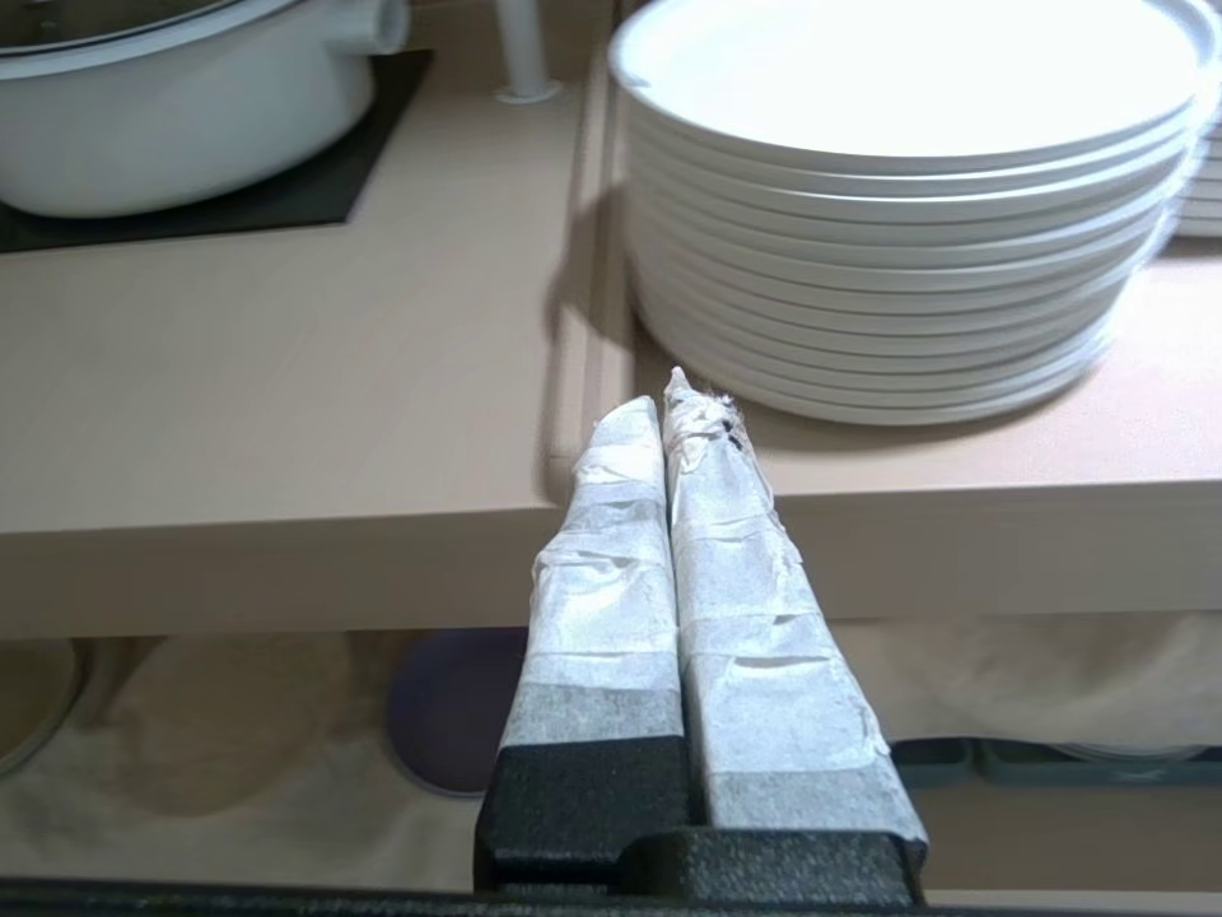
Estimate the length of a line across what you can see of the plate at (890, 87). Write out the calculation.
True size ≈ 20.9 cm
Endpoints: (621, 87), (1208, 87)
Size in pixels = 1208 − 621 = 587 px
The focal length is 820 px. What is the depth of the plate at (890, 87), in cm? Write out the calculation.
Depth = focal length × true size / size in pixels = 820 × 20.9 / 587 = 29.2 cm
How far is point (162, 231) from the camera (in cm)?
56.5
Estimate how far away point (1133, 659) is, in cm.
55.7
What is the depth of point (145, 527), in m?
0.36
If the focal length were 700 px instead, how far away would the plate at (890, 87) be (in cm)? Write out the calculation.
Depth = focal length × true size / size in pixels = 700 × 20.9 / 587 = 24.9 cm
